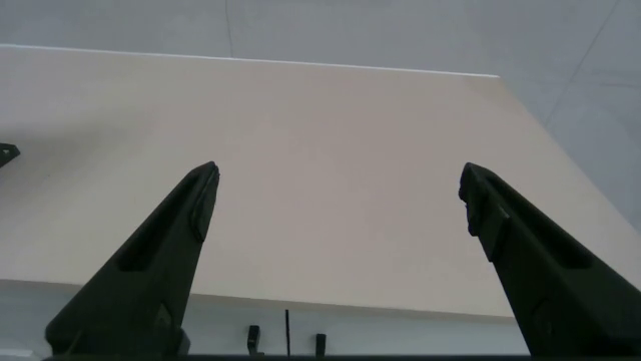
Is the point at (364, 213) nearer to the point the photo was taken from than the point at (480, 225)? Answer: no
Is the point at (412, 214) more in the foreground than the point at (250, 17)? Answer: yes
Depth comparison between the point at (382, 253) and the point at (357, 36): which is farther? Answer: the point at (357, 36)
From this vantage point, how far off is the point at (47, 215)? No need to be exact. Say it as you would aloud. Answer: fifteen inches
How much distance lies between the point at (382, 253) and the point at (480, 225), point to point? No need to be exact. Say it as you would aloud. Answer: ten inches
